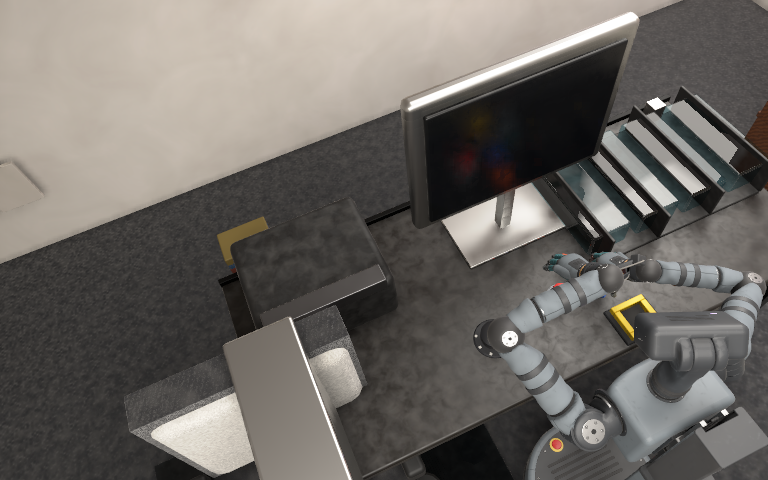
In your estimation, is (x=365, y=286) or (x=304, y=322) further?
(x=365, y=286)

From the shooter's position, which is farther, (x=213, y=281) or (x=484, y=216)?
(x=213, y=281)

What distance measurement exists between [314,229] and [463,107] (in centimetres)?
63.7

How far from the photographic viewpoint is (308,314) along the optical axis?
1522 mm

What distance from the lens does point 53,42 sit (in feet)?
7.336

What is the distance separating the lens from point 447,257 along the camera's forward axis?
1.848m

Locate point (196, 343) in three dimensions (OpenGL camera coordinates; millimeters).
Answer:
(-872, -482, -2592)

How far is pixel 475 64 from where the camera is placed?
327.8 centimetres

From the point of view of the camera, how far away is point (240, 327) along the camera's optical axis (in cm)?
178.3

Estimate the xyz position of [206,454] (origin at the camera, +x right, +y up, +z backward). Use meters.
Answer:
(-0.471, -0.569, -1.477)

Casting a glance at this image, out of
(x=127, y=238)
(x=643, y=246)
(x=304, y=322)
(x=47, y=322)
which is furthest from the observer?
(x=127, y=238)

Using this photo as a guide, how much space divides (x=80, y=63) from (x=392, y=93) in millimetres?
1573

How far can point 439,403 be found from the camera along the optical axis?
5.200ft

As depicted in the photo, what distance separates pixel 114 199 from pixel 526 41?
2.495 metres

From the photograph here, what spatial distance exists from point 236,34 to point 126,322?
4.788ft

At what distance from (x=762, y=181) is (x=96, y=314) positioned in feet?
9.372

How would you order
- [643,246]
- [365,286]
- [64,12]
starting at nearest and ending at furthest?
1. [365,286]
2. [643,246]
3. [64,12]

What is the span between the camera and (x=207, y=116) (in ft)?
9.177

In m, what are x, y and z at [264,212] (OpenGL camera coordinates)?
(-0.639, 0.147, -2.980)

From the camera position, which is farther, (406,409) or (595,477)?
(595,477)

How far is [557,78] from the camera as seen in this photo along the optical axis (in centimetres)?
136.9

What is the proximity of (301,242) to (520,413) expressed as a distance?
1211mm

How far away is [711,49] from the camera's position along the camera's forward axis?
10.883 feet
